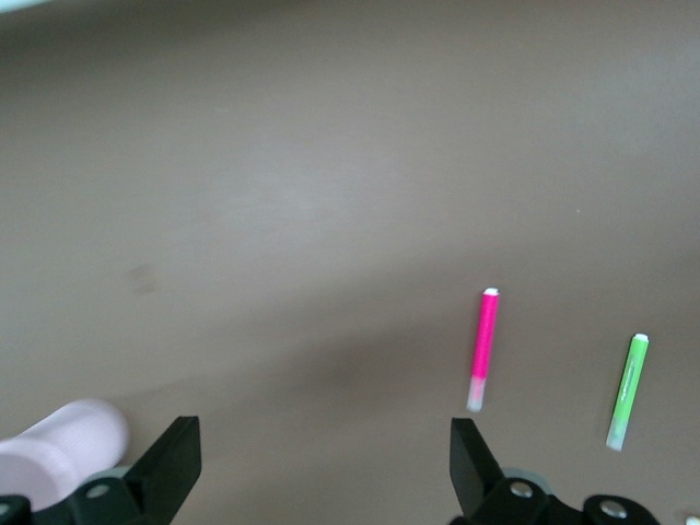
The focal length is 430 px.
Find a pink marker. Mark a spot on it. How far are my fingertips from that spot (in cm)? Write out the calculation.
Where the fingertips would meet: at (326, 427), depth ~ 16.4 cm
Pink marker: at (489, 300), depth ~ 44.6 cm
Ahead = object depth - fingertip depth = 44.6 - 16.4 = 28.2 cm
Right of the fingertips ~ 15.4 cm
Down from the fingertips ~ -2.8 cm
Total distance = sqrt(ahead**2 + right**2 + down**2) = sqrt(28.2**2 + 15.4**2 + (-2.8)**2) = 32.3 cm
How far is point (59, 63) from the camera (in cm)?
40.4
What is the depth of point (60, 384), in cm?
42.7
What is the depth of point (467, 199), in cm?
44.4
